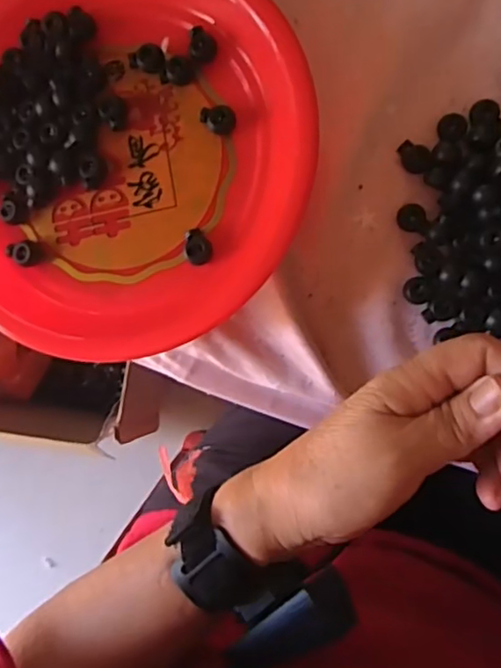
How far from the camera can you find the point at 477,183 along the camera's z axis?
1.198ft

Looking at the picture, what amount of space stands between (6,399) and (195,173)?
0.627 m

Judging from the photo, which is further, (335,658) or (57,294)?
(57,294)

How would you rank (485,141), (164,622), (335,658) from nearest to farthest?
(164,622) < (335,658) < (485,141)

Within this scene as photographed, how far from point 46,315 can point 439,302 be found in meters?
0.254

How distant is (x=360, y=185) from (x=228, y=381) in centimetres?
16.5

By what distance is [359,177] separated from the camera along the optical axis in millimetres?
393

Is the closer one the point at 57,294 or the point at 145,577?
the point at 145,577

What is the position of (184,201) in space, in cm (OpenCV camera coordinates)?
(-4.3, -8.5, 37.8)

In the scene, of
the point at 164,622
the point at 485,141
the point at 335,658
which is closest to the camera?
the point at 164,622

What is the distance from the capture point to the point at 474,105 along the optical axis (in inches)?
14.98

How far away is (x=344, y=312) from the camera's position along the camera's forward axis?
0.401m

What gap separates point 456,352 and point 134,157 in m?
0.236

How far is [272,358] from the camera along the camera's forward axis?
1.317ft

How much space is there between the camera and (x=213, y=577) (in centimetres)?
29.2

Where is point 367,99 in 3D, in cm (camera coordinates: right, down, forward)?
(7.6, -15.4, 38.8)

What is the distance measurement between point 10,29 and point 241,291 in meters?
0.237

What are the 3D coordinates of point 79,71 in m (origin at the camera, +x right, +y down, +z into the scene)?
(-0.112, -0.172, 0.379)

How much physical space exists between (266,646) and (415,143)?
30.9 centimetres

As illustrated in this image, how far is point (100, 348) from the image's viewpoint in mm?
366

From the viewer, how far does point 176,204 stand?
37.8 cm

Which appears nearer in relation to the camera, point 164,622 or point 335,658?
point 164,622

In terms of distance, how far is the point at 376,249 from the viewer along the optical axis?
0.397 meters
